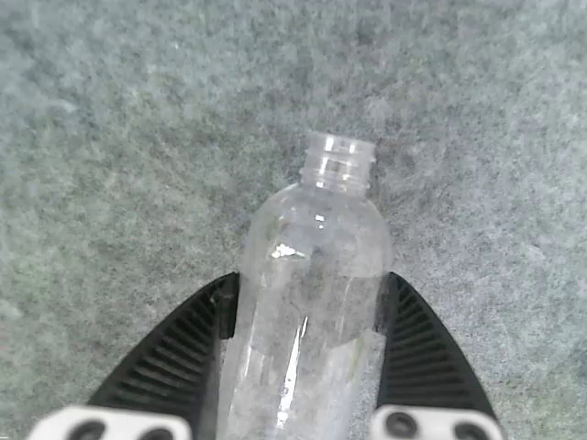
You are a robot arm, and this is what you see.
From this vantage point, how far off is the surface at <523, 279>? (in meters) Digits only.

0.159

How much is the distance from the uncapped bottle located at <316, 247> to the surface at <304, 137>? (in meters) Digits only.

0.036

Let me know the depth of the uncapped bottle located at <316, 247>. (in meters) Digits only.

0.132

